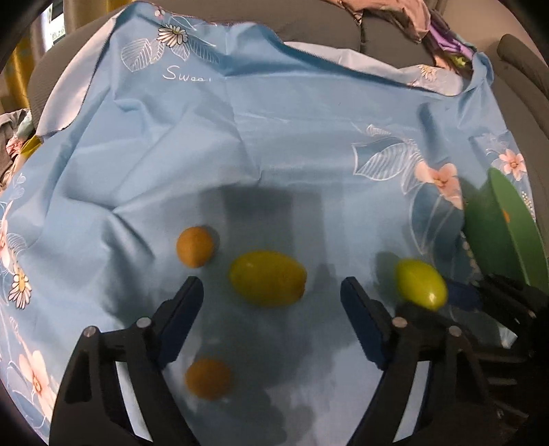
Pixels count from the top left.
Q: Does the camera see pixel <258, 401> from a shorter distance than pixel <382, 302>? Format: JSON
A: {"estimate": true}
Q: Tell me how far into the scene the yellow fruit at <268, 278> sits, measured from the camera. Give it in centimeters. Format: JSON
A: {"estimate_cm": 11.0}
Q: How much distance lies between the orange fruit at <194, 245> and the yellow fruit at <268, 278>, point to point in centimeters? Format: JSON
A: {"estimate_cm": 5.1}
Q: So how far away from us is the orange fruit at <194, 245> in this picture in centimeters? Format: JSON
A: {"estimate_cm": 12.4}
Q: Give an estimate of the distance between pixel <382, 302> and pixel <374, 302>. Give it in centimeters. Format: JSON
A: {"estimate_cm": 6.8}
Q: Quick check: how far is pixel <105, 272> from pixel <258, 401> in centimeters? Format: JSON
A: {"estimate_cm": 12.2}
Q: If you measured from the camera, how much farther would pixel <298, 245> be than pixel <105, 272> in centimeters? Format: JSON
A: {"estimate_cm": 5.8}
